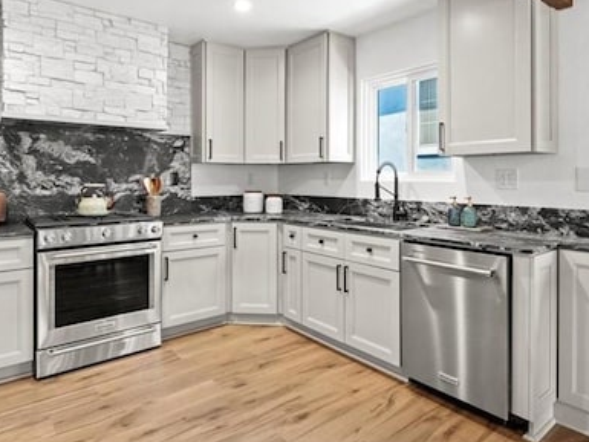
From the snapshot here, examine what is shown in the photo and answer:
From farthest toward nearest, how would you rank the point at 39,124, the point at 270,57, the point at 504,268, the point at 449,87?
the point at 270,57 → the point at 39,124 → the point at 449,87 → the point at 504,268

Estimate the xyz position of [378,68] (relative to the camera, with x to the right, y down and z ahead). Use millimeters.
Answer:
(716, -1300, 3577)

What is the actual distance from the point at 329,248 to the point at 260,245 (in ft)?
2.49

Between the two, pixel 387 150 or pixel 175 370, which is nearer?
pixel 175 370

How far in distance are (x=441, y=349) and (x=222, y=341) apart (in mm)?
1708

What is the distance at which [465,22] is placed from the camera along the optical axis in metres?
2.52

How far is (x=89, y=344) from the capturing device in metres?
3.05

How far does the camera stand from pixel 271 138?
411 cm

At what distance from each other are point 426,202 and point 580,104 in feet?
3.96

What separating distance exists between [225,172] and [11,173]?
180 cm

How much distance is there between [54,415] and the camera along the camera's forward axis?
2474 millimetres

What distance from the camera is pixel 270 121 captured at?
4095mm

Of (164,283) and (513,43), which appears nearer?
(513,43)

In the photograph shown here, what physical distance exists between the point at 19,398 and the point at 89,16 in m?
2.58

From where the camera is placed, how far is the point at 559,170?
8.10 feet

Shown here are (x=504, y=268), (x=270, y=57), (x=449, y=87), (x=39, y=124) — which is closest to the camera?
(x=504, y=268)

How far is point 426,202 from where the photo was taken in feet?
10.7

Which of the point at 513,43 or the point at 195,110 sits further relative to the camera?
the point at 195,110

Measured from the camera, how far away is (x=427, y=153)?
10.9 ft

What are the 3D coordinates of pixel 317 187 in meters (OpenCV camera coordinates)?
(0.23, -0.34, 4.22)

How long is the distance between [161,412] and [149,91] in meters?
2.37

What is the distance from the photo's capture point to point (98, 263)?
3.08m

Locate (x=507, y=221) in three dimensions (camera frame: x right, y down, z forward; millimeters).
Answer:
(1359, -6, 2742)
